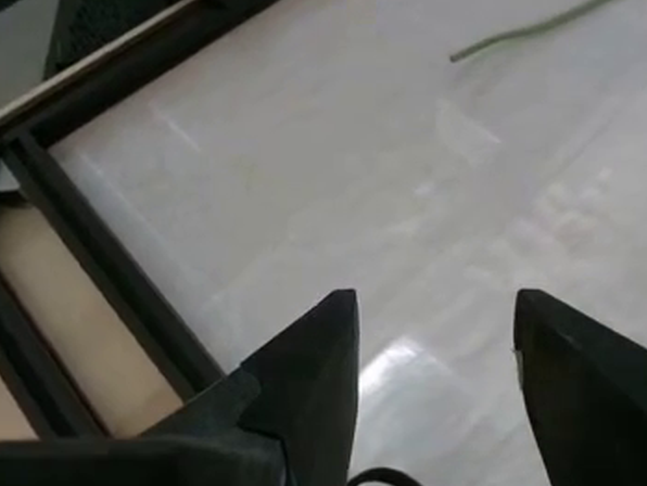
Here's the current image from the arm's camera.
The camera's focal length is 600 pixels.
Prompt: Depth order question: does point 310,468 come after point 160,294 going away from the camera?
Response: no

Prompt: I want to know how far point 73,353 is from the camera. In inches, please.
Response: 12.1 inches

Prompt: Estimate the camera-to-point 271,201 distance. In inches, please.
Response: 13.4 inches

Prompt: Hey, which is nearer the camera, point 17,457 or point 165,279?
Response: point 17,457

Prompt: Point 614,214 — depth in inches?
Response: 12.5 inches

